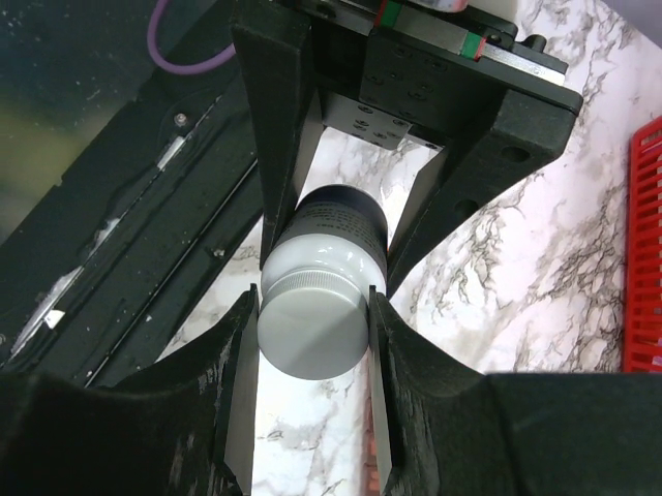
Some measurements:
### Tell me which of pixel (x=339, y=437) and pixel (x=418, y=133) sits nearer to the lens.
pixel (x=418, y=133)

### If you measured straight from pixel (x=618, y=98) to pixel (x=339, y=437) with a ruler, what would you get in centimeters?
49.8

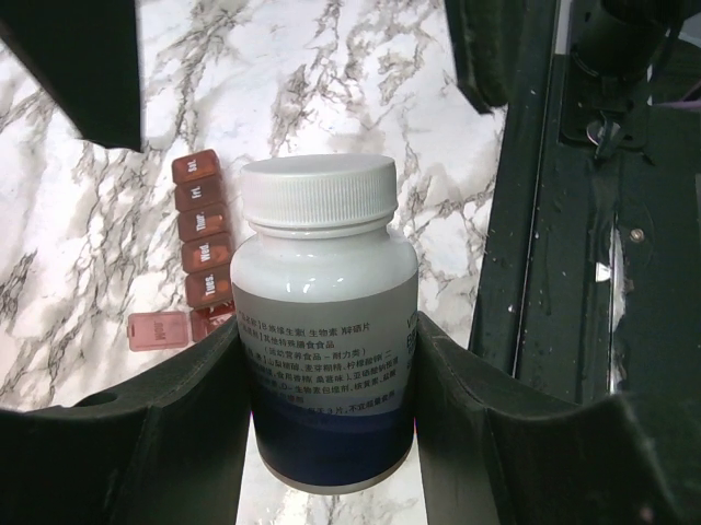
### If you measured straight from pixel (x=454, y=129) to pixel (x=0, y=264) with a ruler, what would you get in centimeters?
42.0

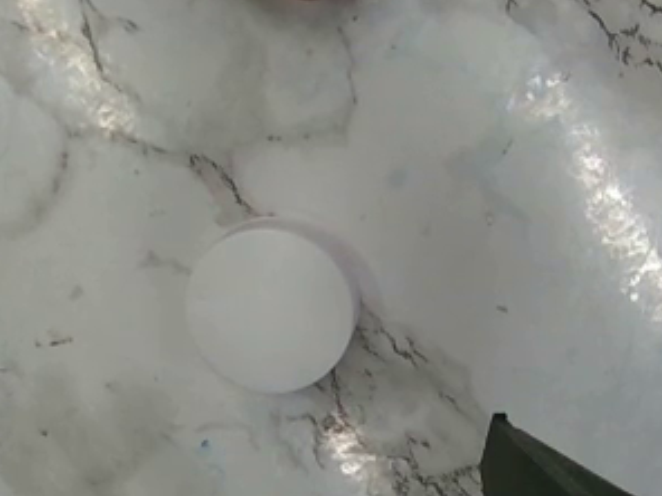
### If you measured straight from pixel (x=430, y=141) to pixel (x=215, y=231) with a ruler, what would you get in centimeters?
5.3

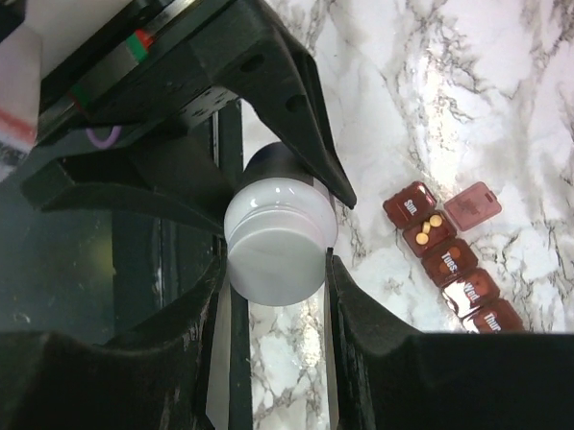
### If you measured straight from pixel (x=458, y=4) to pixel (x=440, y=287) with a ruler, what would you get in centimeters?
25.3

